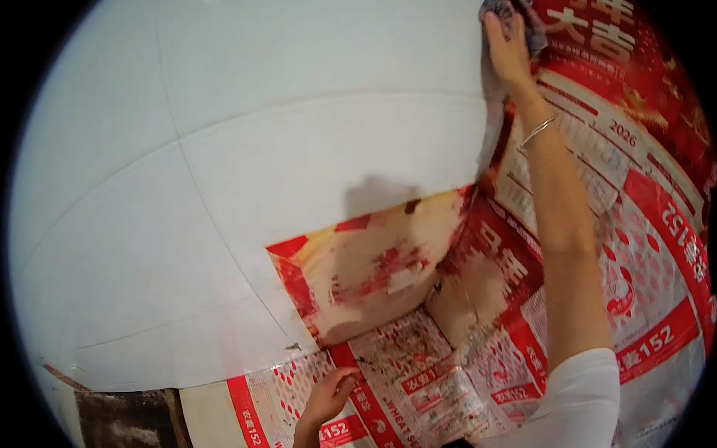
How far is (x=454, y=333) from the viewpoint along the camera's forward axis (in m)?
0.673

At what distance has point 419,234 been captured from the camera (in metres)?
0.470

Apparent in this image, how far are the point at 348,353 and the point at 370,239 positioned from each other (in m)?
0.506

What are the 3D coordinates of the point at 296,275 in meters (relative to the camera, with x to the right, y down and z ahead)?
(-0.107, 0.087, 0.387)

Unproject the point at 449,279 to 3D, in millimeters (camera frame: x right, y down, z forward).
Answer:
(264, 160, 637)

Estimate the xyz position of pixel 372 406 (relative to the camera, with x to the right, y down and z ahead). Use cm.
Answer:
(3.9, 56.5, 57.2)

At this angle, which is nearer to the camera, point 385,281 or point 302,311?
point 302,311

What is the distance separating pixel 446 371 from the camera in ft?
2.117

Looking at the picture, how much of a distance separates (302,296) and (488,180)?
0.434 m

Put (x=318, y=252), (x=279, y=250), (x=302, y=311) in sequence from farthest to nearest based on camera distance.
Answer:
(x=302, y=311)
(x=318, y=252)
(x=279, y=250)

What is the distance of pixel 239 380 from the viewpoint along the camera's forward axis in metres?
0.611

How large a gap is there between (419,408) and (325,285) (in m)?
0.544

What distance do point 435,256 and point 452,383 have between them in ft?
1.533

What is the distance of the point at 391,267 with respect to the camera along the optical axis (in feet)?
1.664

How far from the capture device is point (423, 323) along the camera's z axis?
777 mm

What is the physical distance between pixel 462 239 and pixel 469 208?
3.85 inches

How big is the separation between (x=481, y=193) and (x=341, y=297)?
37.7cm

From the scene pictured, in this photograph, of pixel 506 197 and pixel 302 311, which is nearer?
pixel 506 197

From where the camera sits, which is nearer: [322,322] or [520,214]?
[520,214]

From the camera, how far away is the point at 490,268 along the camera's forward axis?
46.1 centimetres

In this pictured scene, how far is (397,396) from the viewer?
593mm

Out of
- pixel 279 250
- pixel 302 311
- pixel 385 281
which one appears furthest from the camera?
pixel 385 281

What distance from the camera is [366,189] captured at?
12.95 inches
